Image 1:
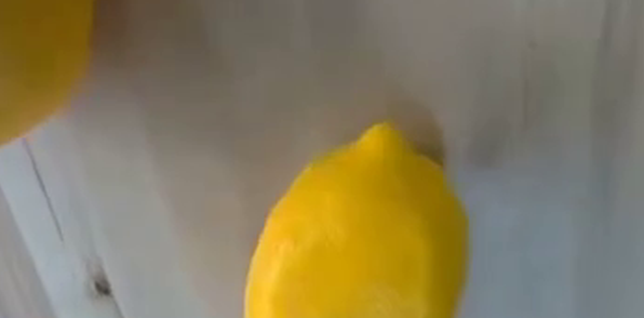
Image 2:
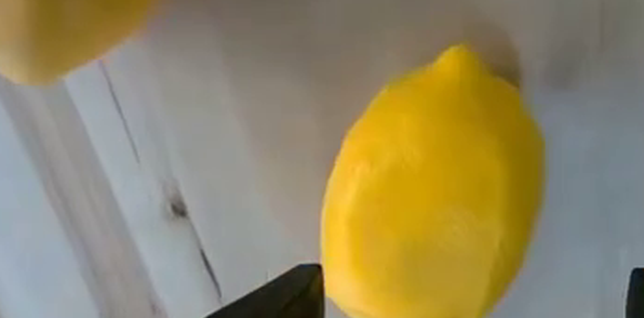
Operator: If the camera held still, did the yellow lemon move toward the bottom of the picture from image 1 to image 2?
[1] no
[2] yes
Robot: 1
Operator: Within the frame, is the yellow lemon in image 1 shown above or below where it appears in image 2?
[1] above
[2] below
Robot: 2
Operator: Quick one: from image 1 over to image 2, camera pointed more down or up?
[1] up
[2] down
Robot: 2
